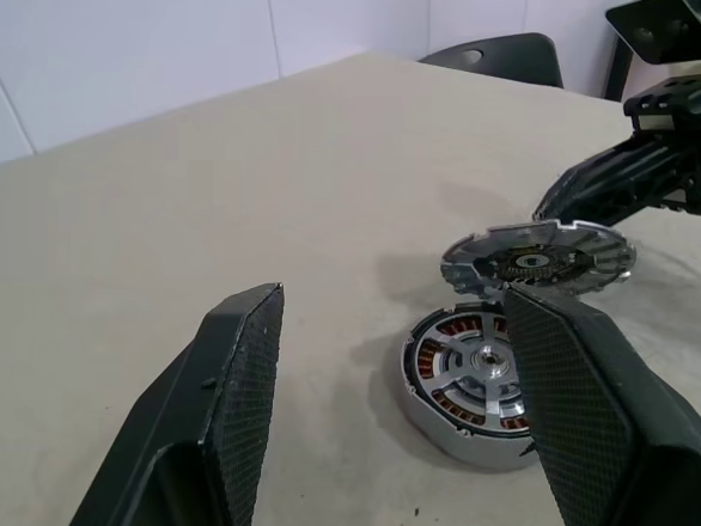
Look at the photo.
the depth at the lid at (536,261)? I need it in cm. approximately 23.5 cm
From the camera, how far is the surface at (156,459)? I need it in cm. approximately 5.9 cm
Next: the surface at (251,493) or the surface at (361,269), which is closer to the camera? the surface at (251,493)
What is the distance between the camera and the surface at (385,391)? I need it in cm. approximately 25.2 cm
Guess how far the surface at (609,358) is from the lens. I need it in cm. approximately 6.8 cm
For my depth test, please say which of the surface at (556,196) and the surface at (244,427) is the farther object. the surface at (556,196)
